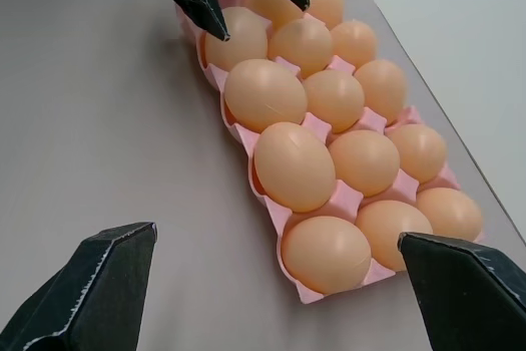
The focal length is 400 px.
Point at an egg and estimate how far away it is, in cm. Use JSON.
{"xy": [324, 250], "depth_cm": 19.0}
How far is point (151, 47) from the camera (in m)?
0.274
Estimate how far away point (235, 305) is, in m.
0.202
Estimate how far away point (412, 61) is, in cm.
35.7
